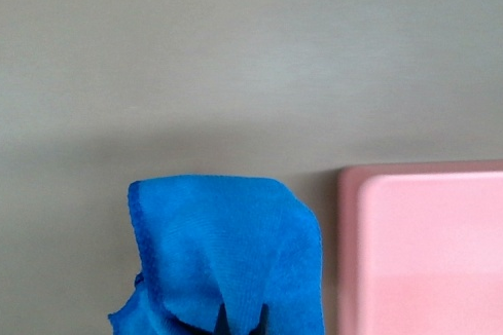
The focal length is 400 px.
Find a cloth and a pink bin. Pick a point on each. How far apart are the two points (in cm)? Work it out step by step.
Cloth: pixel (234, 240), depth ≈ 15.8 cm
Pink bin: pixel (467, 270), depth ≈ 37.7 cm
Offset in the image plane ≈ 21.2 cm
Depth offset = 37.7 - 15.8 = 21.9 cm
Straight-line distance = √(offset in the image plane² + depth offset²) = √(21.2² + 21.9²) = 30.5 cm
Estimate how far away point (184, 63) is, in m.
0.33
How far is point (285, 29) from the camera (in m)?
0.33
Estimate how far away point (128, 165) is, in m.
0.34
